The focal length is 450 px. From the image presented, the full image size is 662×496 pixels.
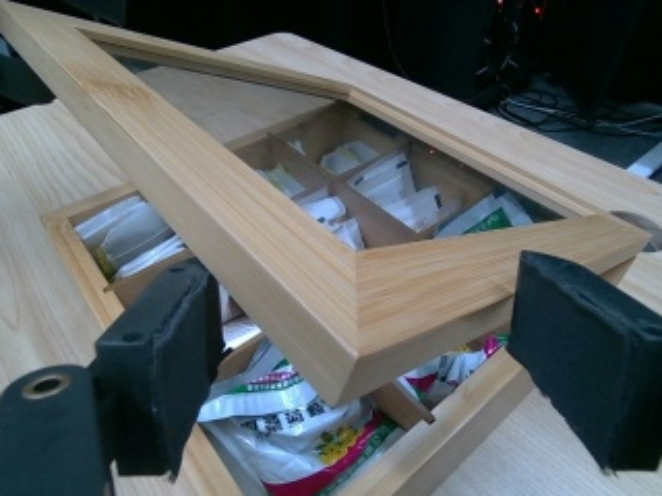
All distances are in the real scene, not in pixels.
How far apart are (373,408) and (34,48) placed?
0.197 metres

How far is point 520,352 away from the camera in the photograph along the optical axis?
3.57 inches

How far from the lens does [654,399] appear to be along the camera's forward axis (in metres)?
0.064

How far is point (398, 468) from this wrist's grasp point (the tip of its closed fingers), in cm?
8.2

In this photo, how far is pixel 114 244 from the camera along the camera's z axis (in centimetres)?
25.6

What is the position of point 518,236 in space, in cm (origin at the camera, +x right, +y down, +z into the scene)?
(6.5, -0.4, 15.5)

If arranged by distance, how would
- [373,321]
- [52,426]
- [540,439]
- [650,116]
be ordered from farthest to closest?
[650,116] > [540,439] > [373,321] > [52,426]

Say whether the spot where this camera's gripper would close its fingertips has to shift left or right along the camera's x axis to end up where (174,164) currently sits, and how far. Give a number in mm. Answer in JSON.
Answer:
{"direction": "left", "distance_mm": 45}

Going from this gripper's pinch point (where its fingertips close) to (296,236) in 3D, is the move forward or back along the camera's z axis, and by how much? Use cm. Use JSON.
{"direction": "back", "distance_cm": 1.8}

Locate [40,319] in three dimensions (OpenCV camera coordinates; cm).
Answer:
(-18.9, 4.6, 29.0)

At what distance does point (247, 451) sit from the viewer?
17.3 centimetres

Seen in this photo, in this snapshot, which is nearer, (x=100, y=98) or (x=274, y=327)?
(x=274, y=327)

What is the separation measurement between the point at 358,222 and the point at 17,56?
0.593 ft

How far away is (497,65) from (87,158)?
1.747m

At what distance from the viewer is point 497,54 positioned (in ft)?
5.792

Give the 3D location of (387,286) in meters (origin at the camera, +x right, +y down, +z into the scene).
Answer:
(0.011, 0.008, 0.089)

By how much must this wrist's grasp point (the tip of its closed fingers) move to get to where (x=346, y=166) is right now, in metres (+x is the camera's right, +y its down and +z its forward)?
(0.003, -0.067, 0.221)

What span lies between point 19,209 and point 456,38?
151.4 centimetres

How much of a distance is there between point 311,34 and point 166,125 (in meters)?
1.592

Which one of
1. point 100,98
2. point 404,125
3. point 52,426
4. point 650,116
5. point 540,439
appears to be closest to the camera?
point 52,426

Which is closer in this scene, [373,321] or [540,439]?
[373,321]

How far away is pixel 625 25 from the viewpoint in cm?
135.6

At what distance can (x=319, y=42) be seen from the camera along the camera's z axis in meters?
1.597

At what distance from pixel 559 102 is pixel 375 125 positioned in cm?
191.0

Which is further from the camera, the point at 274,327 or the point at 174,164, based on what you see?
the point at 174,164

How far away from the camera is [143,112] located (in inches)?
5.46

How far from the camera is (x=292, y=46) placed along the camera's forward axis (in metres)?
0.635
